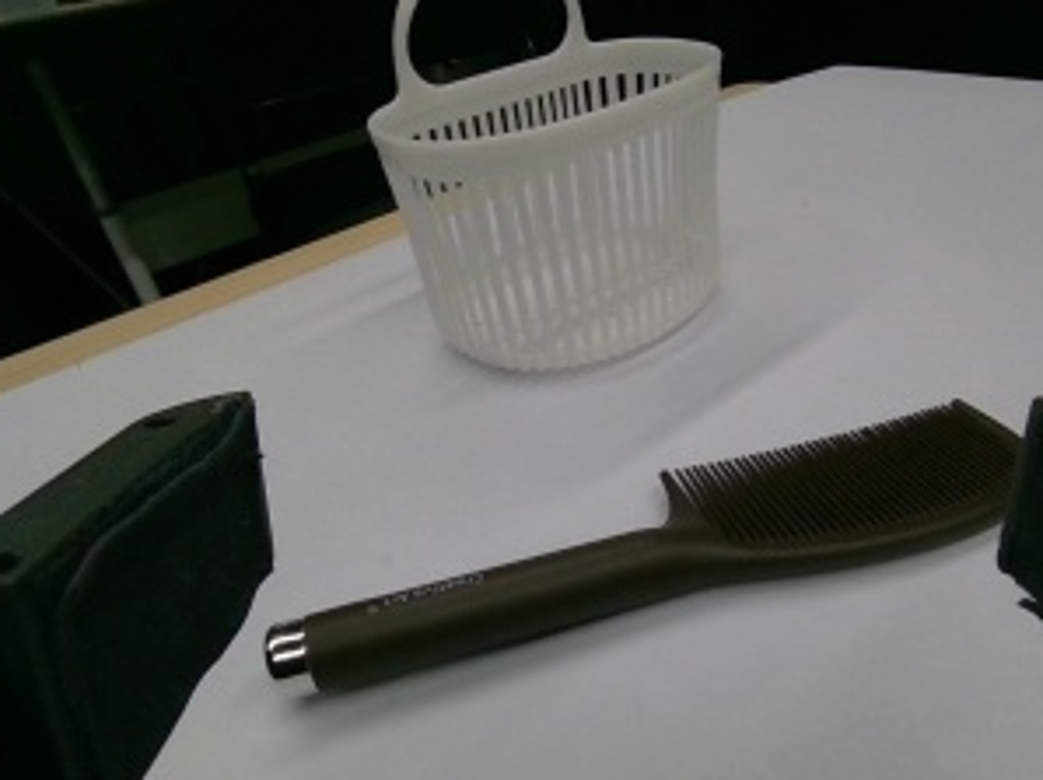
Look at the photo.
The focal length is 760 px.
The width across the handle at (407, 631) works out to 1.9 cm.
The real-world distance between the basket at (547, 155) and the comb at (862, 498) is approximately 14.0 cm.
In the real world, the longest dimension of the handle at (407, 631) is about 10.9 cm.
